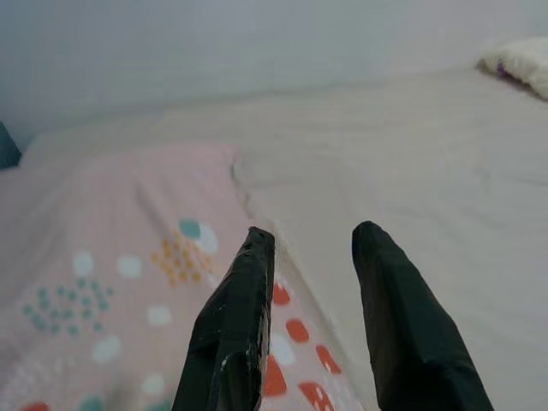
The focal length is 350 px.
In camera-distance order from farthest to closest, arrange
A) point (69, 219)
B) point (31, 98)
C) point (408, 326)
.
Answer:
1. point (31, 98)
2. point (69, 219)
3. point (408, 326)

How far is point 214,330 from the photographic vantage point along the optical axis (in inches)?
2.57

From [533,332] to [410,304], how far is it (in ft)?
1.673

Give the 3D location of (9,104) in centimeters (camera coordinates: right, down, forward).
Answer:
(-61.4, -22.7, 78.7)

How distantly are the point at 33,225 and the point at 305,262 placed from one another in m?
0.351

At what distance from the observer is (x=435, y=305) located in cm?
6.9

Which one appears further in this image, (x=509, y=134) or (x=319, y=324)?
(x=509, y=134)

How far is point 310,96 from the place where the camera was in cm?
88.5

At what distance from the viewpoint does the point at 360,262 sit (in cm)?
9.8

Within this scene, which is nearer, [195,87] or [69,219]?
[69,219]

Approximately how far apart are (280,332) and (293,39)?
2.377 feet

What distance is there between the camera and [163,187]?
48.3 cm

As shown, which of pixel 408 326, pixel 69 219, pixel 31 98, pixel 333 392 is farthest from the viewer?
pixel 31 98

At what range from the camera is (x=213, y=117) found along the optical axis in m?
0.808

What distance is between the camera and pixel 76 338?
0.274 m

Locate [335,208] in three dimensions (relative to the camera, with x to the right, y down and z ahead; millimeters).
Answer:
(98, 7, 602)

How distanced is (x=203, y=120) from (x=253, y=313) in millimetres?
783

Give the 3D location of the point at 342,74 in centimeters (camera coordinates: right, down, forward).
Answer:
(17.0, -34.3, 91.3)

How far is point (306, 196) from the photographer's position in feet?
2.034

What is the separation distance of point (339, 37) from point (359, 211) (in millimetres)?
493

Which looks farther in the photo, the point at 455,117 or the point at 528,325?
the point at 455,117

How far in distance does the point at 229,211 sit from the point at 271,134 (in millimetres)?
336

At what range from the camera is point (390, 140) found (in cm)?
79.3
